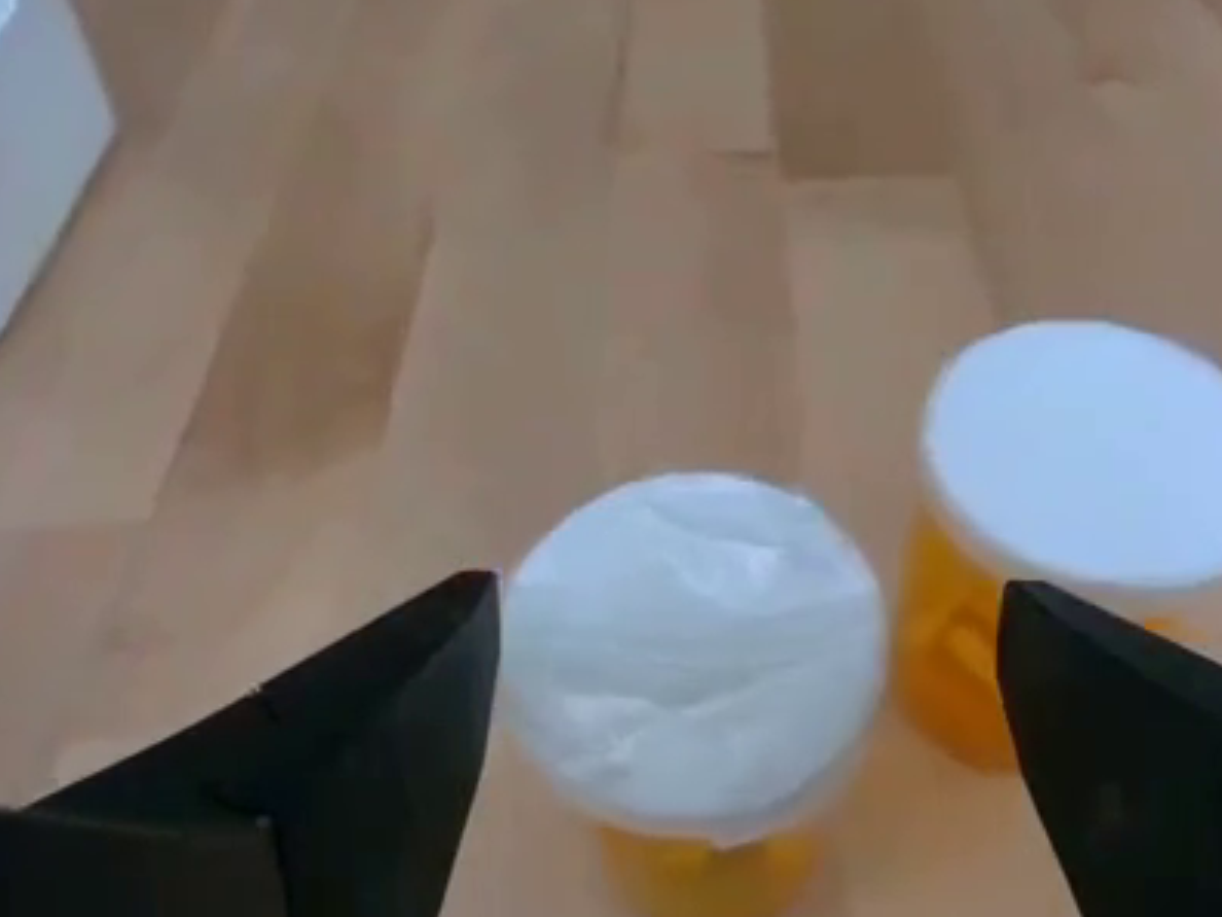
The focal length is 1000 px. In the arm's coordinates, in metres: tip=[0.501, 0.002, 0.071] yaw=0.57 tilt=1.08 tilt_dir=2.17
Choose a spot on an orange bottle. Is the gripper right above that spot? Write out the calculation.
Orange bottle: at (698, 674)
Going straight down, the gripper lands at: (752, 629)
Gap right in the image ≈ -0.005 m
Gap up in the image ≈ -0.006 m
Image right, in the arm's axes = (cos(yaw), sin(yaw)) = (cos(0.57), sin(0.57)) = (0.842, 0.540)
Image up, in the arm's axes = (-sin(yaw), cos(yaw)) = (-0.540, 0.842)
Move = gap right × image right + gap up × image up = -0.005 × (0.842, 0.540) + (-0.006) × (-0.540, 0.842) = (-0.001, -0.008) m
Target = tip + move = (0.501, 0.002) + (-0.001, -0.008) = (0.500, -0.006) m
Distance to move = √((-0.001)² + (-0.008)²) = 0.008 m
Lined up (within 0.02 m)? 0.008 < 0.02, so yes
